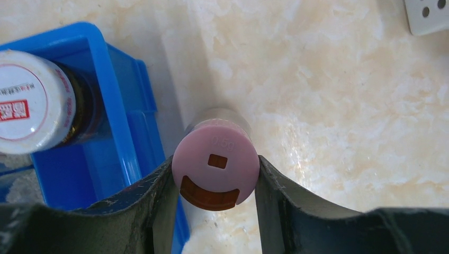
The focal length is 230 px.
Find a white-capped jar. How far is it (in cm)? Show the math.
Location: (52, 107)
Opposite edges: (55, 63), (55, 146)
Size in the image = 146 - 63 = 83 px
True size ~ 5.1 cm
Depth = focal length * true size / size in the image = 230 * 5.1 / 83 = 14.1 cm
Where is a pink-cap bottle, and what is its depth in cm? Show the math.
Location: (215, 166)
Opposite edges: (172, 172), (255, 148)
Size in the image = sqrt((255 - 172)**2 + (172 - 148)**2) = 86 px
True size ~ 4.4 cm
Depth = focal length * true size / size in the image = 230 * 4.4 / 86 = 11.8 cm
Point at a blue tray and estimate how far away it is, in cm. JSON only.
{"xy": [84, 171], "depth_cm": 22.8}
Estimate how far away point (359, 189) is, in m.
0.223
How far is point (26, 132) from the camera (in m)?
0.133
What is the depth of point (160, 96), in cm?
23.0
